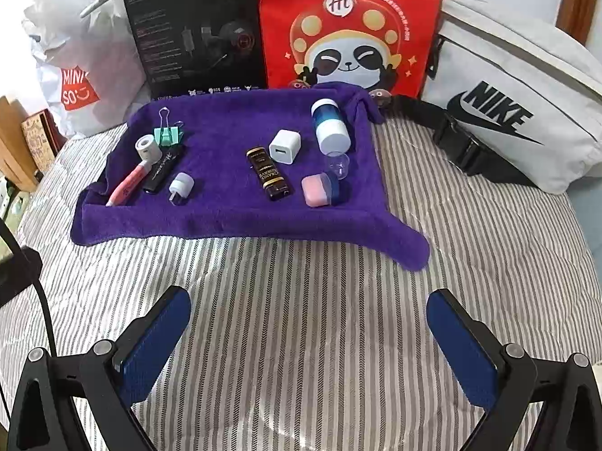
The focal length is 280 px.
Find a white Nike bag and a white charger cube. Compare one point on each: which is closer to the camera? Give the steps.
White Nike bag: pixel (512, 79), depth ≈ 24.4 cm
White charger cube: pixel (284, 146), depth ≈ 29.5 cm
Compare the depths: 24.4 < 29.5
Closer: white Nike bag
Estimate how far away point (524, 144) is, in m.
0.27
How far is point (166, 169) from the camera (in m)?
0.30
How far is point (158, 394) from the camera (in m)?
0.17
